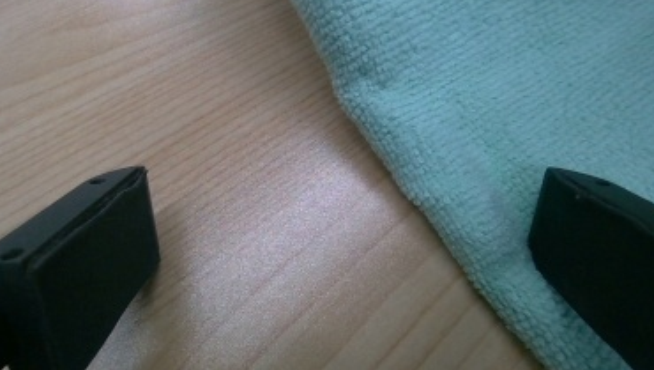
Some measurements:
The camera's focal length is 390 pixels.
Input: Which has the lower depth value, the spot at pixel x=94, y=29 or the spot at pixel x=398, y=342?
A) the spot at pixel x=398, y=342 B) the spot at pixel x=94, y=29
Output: A) the spot at pixel x=398, y=342
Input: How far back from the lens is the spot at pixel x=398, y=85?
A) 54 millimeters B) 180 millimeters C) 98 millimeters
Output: C) 98 millimeters
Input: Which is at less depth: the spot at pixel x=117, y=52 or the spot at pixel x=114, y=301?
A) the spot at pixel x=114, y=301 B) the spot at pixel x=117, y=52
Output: A) the spot at pixel x=114, y=301
